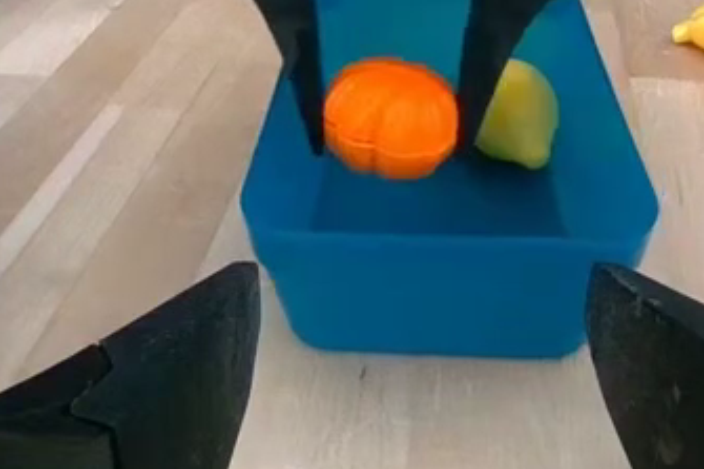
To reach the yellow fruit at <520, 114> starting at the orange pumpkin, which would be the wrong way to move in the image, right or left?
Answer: left
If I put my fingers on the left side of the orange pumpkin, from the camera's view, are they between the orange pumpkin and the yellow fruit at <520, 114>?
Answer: no
